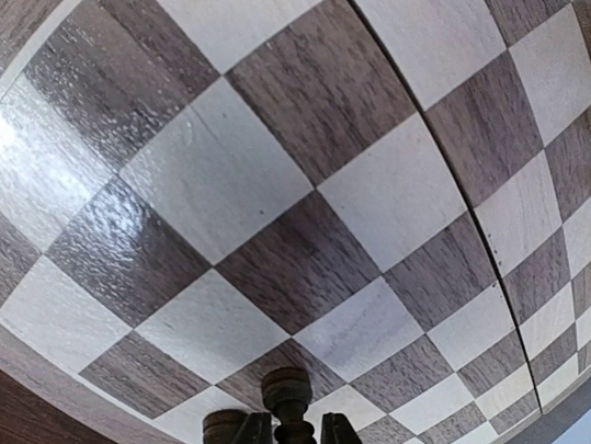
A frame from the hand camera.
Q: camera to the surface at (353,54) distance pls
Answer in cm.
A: 6.9 cm
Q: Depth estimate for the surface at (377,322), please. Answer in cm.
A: 10.1 cm
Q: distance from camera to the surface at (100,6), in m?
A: 0.056 m
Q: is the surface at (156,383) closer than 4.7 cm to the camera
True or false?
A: false
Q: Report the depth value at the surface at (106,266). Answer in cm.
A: 8.0 cm
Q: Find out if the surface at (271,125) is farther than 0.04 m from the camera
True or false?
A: true
